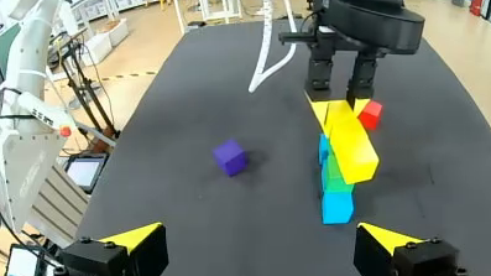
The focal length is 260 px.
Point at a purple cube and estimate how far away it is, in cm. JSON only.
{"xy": [230, 156], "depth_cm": 32.9}
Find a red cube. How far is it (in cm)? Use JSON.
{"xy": [370, 114], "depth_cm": 37.0}
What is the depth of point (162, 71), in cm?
56.0
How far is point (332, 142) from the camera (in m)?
0.268
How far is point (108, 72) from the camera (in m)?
2.192
